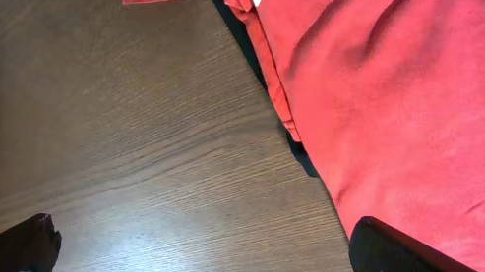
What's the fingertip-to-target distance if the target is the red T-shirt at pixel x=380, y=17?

Close to 145 millimeters.

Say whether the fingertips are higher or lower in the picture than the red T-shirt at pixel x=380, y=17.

In the picture, the fingertips appear lower than the red T-shirt at pixel x=380, y=17.

